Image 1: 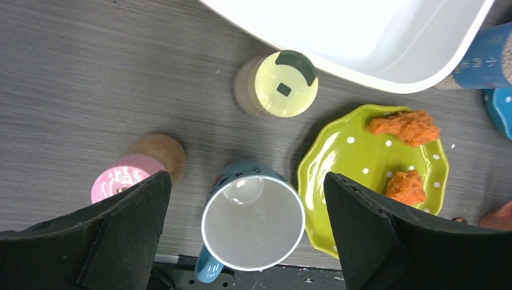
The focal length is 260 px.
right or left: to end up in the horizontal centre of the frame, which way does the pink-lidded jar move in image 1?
right
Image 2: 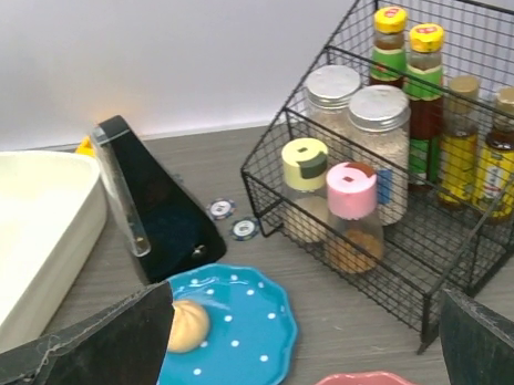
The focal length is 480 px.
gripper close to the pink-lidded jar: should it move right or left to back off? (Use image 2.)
left
